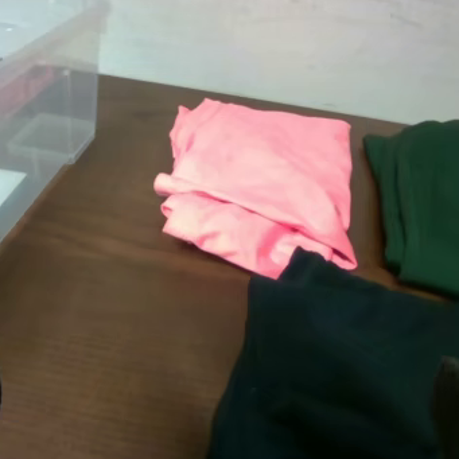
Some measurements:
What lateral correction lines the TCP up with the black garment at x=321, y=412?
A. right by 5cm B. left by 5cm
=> A
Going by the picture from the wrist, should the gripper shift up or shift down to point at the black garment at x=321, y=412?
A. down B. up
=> A
